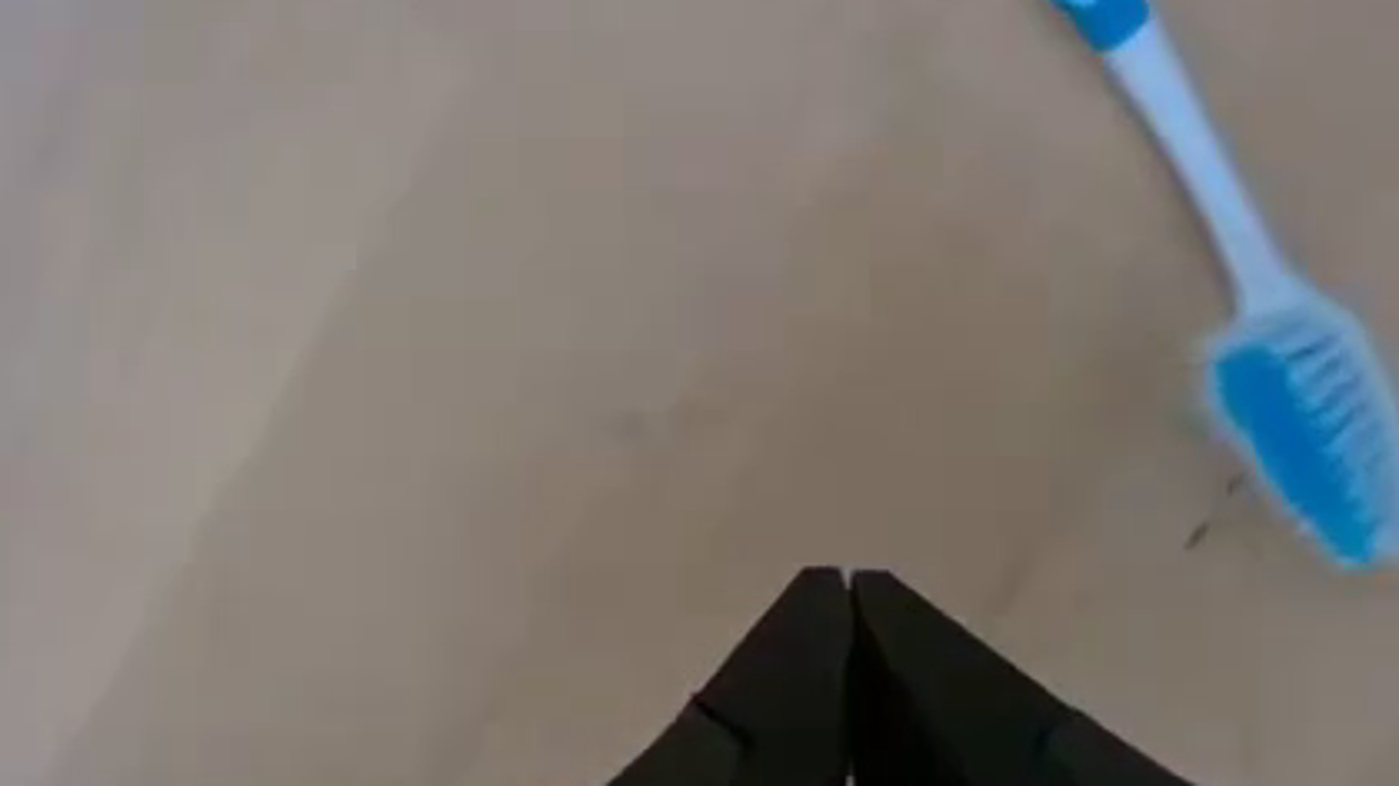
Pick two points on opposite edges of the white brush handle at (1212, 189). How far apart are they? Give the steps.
Actual span: about 3.7 cm
Edge pixels: (1129, 37), (1276, 306)
Span in pixels = sqrt((1276 - 1129)^2 + (306 - 37)^2) = 307 px
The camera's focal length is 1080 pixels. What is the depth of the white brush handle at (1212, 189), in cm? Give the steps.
Depth = focal length * actual span / span in pixels = 1080 * 3.7 / 307 = 13.0 cm
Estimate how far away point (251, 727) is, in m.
0.153
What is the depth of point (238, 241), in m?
0.145
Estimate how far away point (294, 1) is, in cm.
14.0
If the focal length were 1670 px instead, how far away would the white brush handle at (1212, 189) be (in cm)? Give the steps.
Depth = focal length * actual span / span in pixels = 1670 * 3.7 / 307 = 20.1 cm
